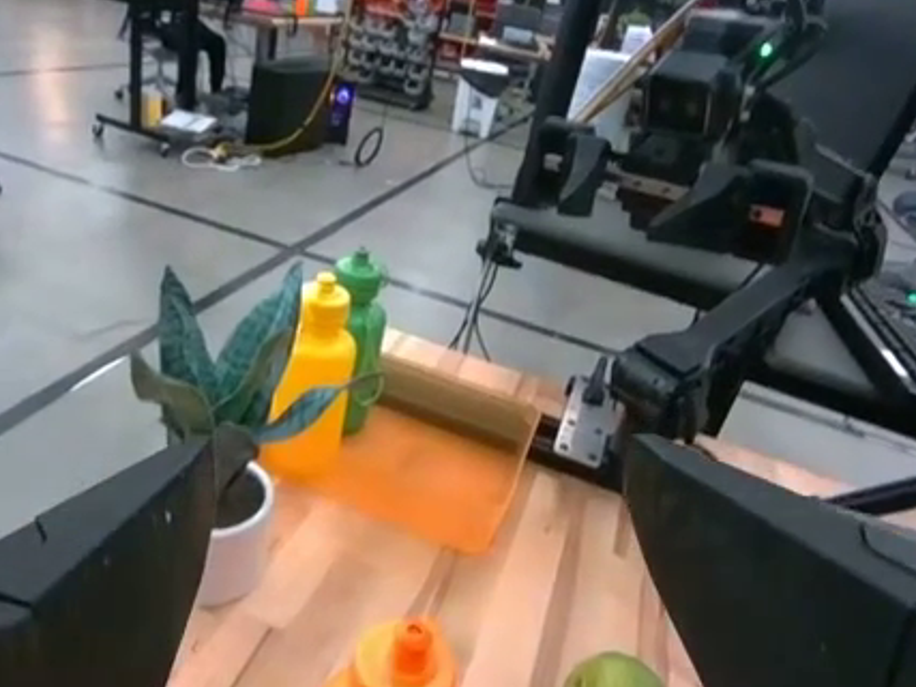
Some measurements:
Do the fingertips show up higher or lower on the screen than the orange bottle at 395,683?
higher
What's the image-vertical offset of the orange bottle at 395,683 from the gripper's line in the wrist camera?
down by 18.2cm
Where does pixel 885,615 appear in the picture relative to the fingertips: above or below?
below
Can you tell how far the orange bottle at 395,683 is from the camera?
29.3cm
